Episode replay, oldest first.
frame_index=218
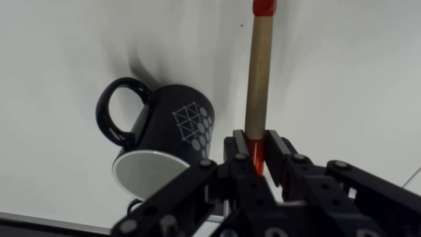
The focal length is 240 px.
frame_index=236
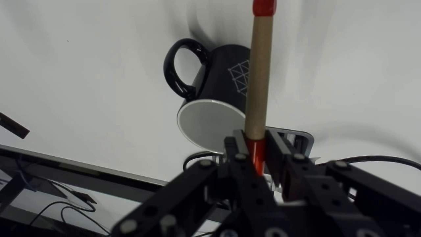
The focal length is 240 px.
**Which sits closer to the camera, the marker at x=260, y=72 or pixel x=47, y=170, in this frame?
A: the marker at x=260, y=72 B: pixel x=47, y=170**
A

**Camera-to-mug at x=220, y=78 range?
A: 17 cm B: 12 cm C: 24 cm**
C

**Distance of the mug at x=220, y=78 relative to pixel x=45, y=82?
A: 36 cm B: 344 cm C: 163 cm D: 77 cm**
A

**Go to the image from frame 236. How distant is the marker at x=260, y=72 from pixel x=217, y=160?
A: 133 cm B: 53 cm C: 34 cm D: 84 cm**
C

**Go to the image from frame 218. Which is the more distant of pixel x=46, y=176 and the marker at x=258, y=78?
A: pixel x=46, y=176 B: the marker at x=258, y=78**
A

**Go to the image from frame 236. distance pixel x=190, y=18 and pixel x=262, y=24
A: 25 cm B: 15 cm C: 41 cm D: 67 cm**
B

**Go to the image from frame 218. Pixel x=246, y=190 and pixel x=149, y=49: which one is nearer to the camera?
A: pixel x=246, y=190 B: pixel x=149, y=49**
A

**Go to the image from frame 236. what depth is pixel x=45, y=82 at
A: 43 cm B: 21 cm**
A

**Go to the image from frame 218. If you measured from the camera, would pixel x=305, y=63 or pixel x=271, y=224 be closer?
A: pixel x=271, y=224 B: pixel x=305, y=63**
A

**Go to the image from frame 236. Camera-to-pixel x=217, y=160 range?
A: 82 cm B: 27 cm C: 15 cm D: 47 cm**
D

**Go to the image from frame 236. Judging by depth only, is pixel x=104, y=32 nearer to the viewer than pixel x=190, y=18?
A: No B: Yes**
A

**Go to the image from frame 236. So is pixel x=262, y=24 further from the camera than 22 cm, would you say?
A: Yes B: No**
B

